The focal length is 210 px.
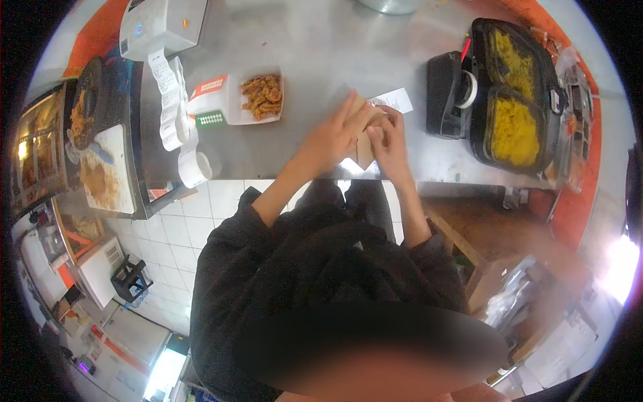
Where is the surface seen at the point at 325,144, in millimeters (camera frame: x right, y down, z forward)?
(-2, -85, 338)

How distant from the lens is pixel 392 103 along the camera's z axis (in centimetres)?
40.0

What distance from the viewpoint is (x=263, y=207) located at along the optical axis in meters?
0.34

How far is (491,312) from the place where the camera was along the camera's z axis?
2.327 feet

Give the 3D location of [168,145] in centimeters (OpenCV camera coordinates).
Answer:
(-37.3, -12.0, 37.1)

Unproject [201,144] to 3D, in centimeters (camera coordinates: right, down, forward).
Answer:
(-32.3, -13.3, 45.0)

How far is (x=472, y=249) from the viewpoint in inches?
29.30

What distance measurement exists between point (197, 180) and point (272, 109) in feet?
0.76

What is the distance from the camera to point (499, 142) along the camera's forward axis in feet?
1.25

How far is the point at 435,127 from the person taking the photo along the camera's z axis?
38.8 cm

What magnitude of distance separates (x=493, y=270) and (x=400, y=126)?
0.81 meters

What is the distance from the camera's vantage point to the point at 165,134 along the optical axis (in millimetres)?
359

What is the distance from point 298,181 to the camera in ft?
1.12

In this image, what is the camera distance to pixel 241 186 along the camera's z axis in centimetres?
134.5
